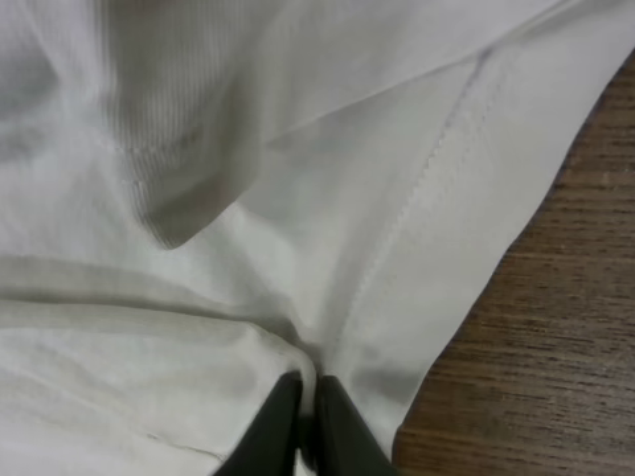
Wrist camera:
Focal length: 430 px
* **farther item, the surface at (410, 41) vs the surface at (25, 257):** surface at (25, 257)
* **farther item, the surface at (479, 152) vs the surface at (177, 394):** surface at (177, 394)
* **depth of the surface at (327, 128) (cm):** 9.1
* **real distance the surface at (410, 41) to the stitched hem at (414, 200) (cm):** 3.2
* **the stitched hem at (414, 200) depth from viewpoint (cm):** 9.2
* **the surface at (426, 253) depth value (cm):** 9.4
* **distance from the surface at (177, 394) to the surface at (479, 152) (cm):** 9.6
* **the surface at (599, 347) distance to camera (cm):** 9.8
